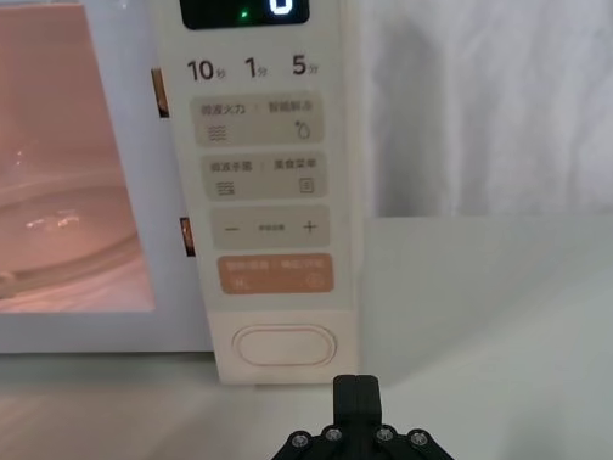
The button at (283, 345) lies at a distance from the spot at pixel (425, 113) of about 36.0 cm.
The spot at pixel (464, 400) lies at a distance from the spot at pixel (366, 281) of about 13.8 cm.
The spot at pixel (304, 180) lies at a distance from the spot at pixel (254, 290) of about 6.7 cm.
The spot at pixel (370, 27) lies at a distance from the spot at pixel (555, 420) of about 40.8 cm.
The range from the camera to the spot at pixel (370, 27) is 50.0 cm.
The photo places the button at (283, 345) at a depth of 26.7 cm.
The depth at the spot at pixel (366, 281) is 39.5 cm.
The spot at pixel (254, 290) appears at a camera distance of 25.2 cm.
